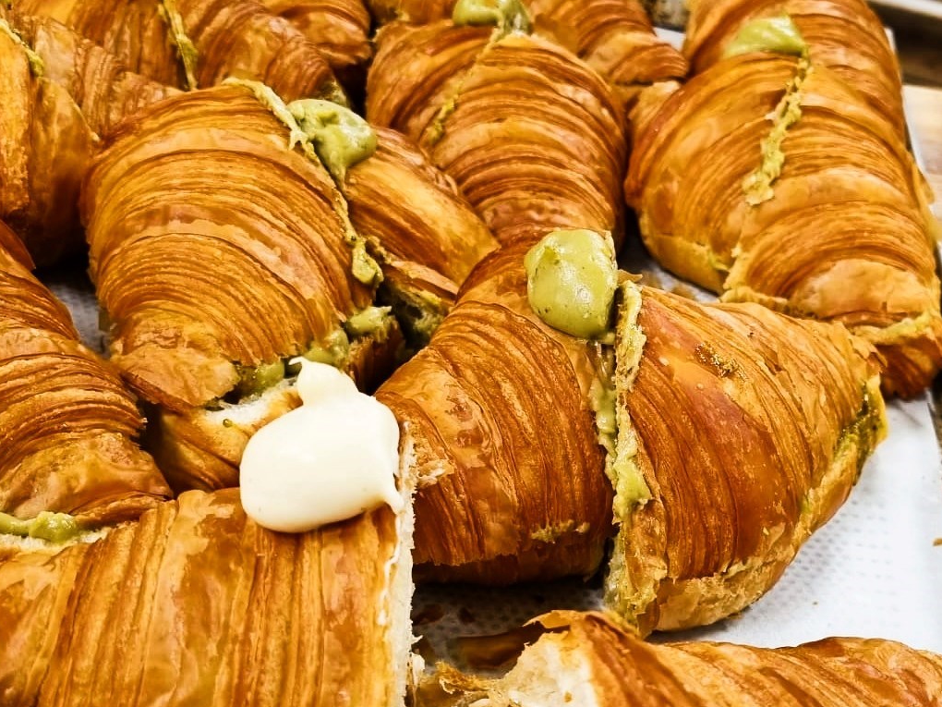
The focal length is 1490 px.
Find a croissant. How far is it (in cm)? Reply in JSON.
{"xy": [718, 700], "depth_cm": 28.3}
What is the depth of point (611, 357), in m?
0.36
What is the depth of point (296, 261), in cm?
38.3
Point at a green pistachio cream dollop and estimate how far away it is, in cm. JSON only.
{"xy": [573, 281], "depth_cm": 35.3}
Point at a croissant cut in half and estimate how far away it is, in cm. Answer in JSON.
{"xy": [226, 274], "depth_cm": 37.1}
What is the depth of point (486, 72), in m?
0.45
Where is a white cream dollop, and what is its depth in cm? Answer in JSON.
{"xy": [322, 457], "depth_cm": 28.1}
